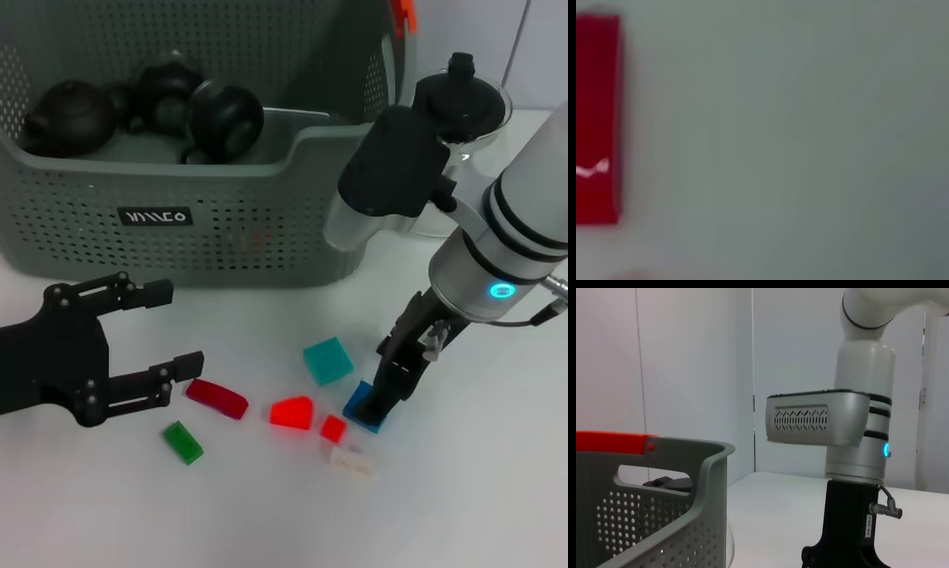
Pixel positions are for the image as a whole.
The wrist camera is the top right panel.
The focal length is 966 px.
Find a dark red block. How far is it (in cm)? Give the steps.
Pixel: (586, 119)
Edges: (582, 225), (586, 12)
Size in pixels = √((586 - 582)² + (225 - 12)²) = 213 px
True size ≈ 5.0 cm
Depth = focal length · true size / size in pixels = 966 · 5.0 / 213 = 22.7 cm
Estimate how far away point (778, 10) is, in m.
0.23
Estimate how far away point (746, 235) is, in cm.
21.9
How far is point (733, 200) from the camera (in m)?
0.22
